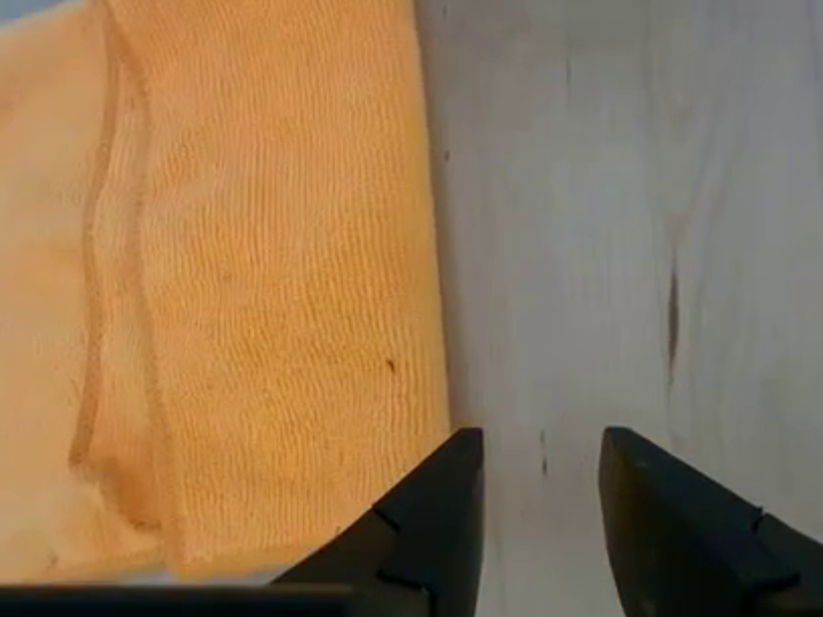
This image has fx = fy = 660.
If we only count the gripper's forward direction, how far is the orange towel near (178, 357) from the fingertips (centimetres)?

about 7.9 cm

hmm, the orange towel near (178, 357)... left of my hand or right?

left

